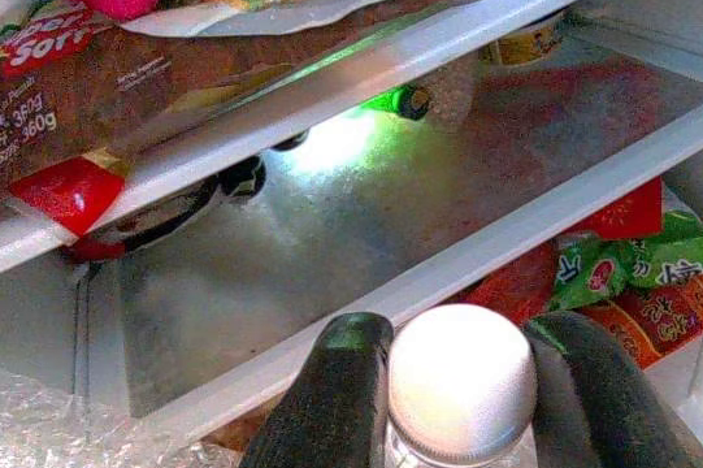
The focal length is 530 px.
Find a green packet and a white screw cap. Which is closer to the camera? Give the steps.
Green packet: pixel (595, 268), depth: about 44.3 cm
White screw cap: pixel (463, 377), depth: about 8.9 cm
Compare the depths: 8.9 < 44.3
Closer to the camera: white screw cap
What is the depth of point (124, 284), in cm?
43.1
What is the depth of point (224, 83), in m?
0.173
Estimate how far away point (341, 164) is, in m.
0.474
